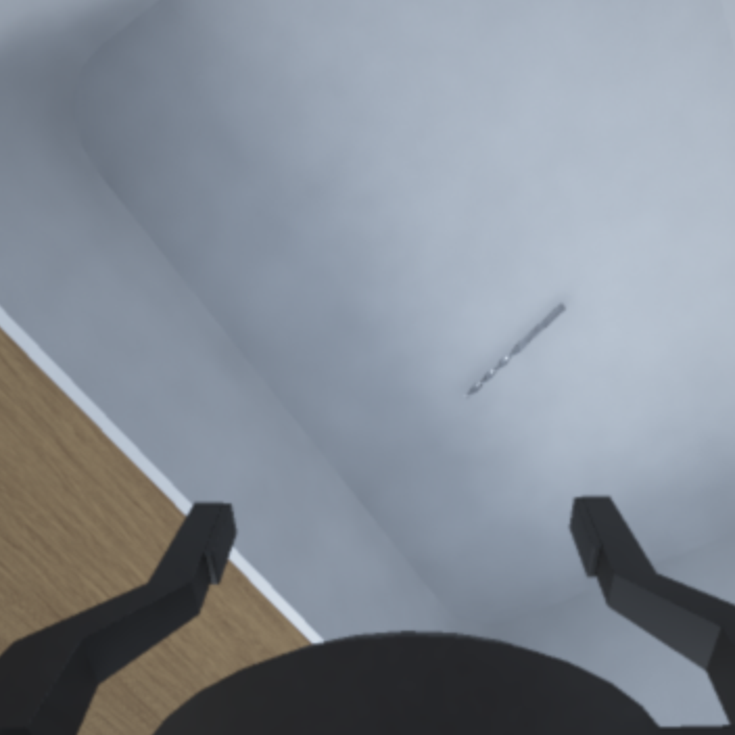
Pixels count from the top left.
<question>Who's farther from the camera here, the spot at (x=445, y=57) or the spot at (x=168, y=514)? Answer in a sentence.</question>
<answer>That would be the spot at (x=168, y=514).</answer>
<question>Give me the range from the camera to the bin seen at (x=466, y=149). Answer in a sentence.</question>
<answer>I'd say 0.214 meters.</answer>
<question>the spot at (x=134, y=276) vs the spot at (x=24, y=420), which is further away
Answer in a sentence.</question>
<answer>The spot at (x=24, y=420) is further away.</answer>
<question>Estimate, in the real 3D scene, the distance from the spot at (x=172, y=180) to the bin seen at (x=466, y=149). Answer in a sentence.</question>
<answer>They're about 0.104 meters apart.</answer>
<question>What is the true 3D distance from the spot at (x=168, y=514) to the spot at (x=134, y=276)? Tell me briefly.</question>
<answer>About 1.231 meters, straight-line.</answer>
